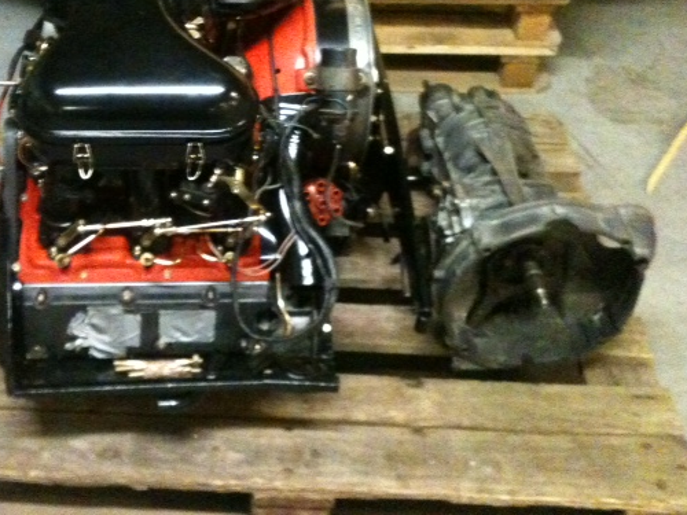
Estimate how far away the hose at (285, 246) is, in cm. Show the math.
Edge pixels: (265, 108), (282, 350)
Physical size ≈ 35.5 cm
Size in the image = √((282 - 265)² + (350 - 108)²) = 243 px
Focal length ≈ 890 px
Depth = focal length · physical size / size in the image = 890 · 35.5 / 243 = 130.0 cm
